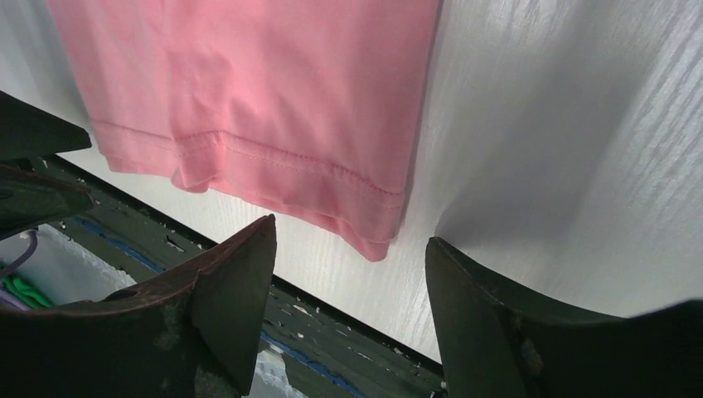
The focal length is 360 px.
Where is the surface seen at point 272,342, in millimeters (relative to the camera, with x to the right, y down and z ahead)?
(-60, 105, 264)

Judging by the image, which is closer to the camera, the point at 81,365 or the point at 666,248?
the point at 81,365

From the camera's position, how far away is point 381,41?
0.393 ft

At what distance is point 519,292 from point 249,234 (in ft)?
0.297

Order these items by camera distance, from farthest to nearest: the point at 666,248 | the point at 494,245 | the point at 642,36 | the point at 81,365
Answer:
the point at 494,245 > the point at 666,248 > the point at 642,36 > the point at 81,365

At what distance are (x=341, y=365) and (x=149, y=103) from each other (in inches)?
7.75

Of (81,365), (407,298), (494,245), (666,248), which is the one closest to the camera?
(81,365)

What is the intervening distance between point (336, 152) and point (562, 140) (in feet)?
0.273

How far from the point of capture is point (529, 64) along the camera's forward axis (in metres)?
0.103

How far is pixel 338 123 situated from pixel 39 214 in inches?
7.08

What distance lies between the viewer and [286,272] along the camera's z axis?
8.55 inches

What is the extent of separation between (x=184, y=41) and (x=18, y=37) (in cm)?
16.8

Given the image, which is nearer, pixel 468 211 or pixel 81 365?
pixel 81 365

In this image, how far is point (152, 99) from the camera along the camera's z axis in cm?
19.1

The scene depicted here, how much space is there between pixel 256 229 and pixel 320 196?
0.122 feet

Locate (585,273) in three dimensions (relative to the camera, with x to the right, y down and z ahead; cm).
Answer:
(8.2, 2.6, 12.5)

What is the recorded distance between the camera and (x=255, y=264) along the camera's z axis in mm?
121

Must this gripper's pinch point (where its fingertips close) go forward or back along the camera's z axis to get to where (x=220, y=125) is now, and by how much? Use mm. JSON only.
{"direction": "forward", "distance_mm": 24}

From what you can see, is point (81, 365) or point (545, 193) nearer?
point (81, 365)

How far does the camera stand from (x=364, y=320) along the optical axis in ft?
0.663

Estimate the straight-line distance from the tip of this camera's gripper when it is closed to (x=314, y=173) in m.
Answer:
0.034

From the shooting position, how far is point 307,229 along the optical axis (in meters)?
0.188

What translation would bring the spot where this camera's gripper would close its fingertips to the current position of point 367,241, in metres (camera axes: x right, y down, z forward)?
(0.009, 0.002, 0.011)

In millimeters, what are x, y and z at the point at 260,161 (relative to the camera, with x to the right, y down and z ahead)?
(-45, -19, 172)

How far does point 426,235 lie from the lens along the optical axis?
0.496ft

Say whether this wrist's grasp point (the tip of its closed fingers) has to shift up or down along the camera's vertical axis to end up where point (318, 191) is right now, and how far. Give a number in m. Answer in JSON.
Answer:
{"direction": "up", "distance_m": 0.021}

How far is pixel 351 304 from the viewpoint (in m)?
0.201
